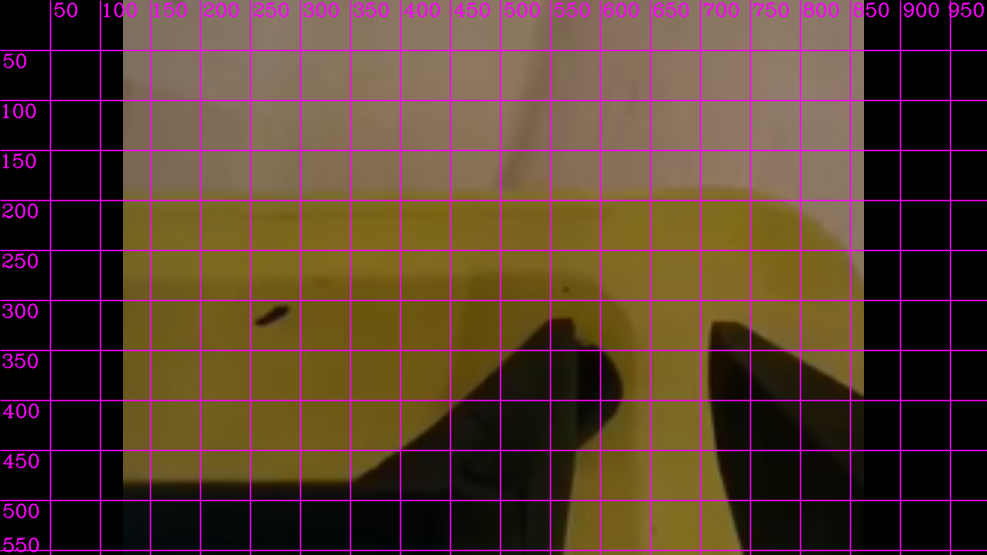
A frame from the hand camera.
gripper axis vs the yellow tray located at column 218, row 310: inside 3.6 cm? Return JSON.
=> {"answer": false}
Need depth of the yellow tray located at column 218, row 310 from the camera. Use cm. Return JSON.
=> {"answer_cm": 13.0}
